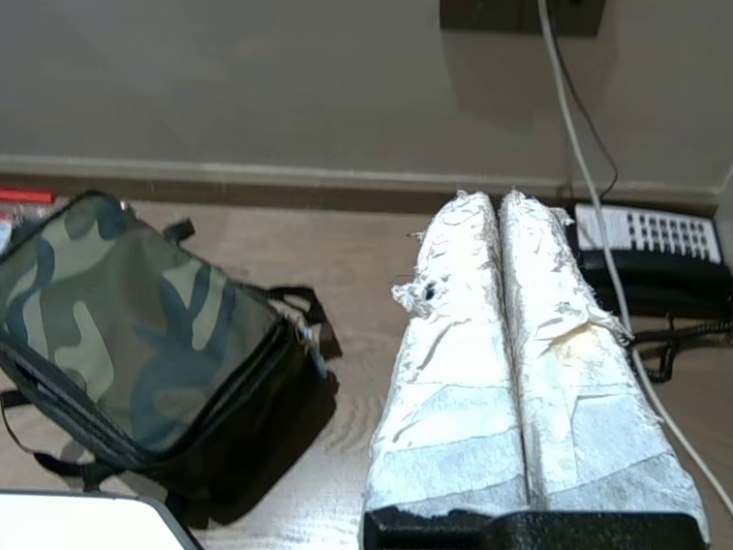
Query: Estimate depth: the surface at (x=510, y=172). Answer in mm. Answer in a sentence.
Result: The camera's distance to the surface at (x=510, y=172) comes out to 864 millimetres.
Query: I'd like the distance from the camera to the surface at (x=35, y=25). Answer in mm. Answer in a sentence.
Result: From the viewpoint of this photo, the surface at (x=35, y=25) is 770 millimetres away.
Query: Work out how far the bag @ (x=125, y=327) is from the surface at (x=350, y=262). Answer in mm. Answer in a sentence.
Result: The direct distance between the bag @ (x=125, y=327) and the surface at (x=350, y=262) works out to 336 millimetres.
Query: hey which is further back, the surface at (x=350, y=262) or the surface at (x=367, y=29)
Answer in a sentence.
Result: Of the surface at (x=350, y=262) and the surface at (x=367, y=29), the one with the larger depth is the surface at (x=350, y=262).
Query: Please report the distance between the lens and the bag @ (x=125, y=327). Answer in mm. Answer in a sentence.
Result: Seen from the camera, the bag @ (x=125, y=327) lies at a depth of 661 millimetres.
